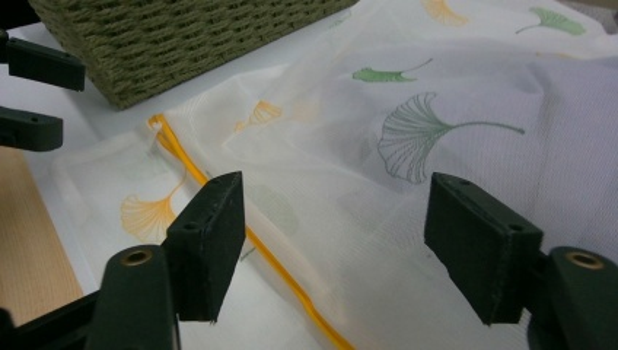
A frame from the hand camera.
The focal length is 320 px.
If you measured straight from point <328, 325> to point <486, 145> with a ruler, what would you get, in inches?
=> 4.2
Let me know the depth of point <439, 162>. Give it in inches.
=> 5.7
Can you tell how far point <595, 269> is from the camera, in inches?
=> 2.4
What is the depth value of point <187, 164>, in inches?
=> 8.5
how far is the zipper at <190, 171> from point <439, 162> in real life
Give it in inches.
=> 6.1
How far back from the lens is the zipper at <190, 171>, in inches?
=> 8.4
